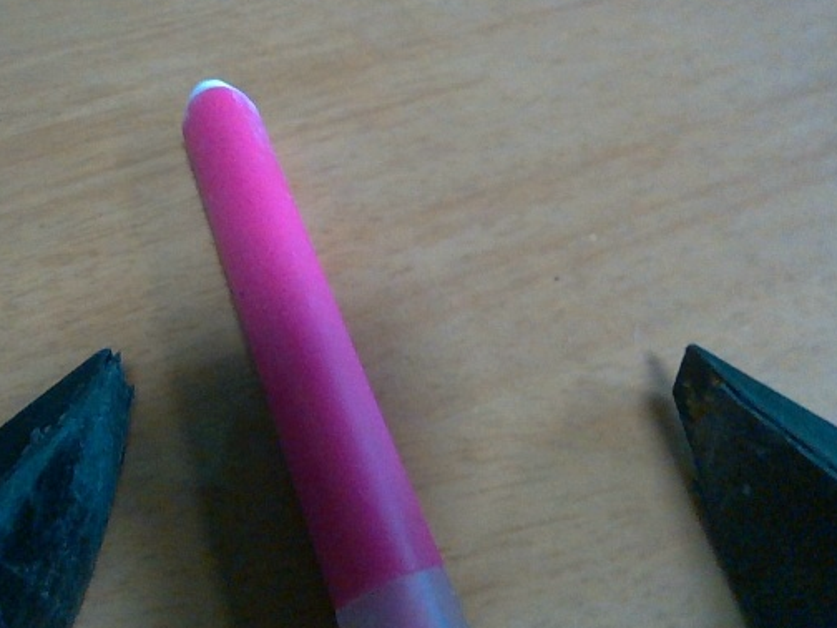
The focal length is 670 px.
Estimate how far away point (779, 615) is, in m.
0.080
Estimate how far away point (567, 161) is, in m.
0.136
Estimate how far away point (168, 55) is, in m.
0.159
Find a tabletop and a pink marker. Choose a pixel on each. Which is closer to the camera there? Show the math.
Tabletop: at (545, 42), depth ≈ 16.0 cm
Pink marker: at (298, 374), depth ≈ 9.6 cm
Compare the depths: 9.6 < 16.0
Answer: pink marker
